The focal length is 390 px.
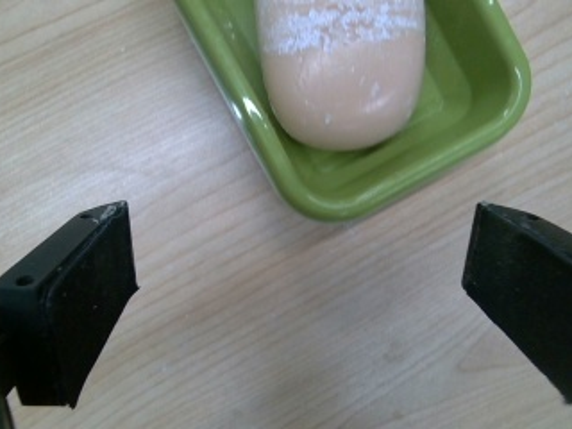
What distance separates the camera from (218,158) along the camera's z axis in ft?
0.531

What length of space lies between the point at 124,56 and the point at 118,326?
0.116 meters

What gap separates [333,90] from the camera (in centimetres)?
12.6

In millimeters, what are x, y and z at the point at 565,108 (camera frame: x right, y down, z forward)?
(117, -45, 170)

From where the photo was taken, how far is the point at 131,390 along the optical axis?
0.166m

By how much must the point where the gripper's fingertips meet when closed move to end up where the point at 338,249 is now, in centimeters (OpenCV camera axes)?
(2.0, 1.3, 5.5)

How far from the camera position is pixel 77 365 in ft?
0.228

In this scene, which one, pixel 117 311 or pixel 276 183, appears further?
pixel 276 183

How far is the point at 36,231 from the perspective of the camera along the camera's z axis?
160 mm

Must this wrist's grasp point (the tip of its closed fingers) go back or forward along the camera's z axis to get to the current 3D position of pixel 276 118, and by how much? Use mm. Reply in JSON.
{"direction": "forward", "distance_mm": 27}

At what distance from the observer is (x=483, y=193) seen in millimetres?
170

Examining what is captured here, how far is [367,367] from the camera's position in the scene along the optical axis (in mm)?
171

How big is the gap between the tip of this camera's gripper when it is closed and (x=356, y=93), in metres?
0.048

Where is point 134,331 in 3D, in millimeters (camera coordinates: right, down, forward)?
(-66, 51, 164)

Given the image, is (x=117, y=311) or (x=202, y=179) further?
(x=202, y=179)

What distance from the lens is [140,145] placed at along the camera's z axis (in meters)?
0.161

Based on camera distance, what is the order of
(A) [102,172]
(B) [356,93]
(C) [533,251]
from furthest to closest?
(A) [102,172] > (B) [356,93] > (C) [533,251]

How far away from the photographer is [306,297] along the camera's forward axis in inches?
6.59

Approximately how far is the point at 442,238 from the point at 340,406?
0.085 m

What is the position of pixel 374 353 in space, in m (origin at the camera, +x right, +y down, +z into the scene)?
(0.038, 0.060, 0.170)

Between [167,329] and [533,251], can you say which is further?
[167,329]

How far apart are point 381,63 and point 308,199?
49 mm

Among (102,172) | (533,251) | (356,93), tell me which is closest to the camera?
(533,251)

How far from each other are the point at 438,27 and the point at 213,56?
0.284ft

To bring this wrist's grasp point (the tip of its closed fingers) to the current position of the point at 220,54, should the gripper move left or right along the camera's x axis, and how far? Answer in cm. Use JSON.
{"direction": "left", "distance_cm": 2.3}

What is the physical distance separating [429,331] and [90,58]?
186 mm

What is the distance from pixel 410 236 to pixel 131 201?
11.9 cm
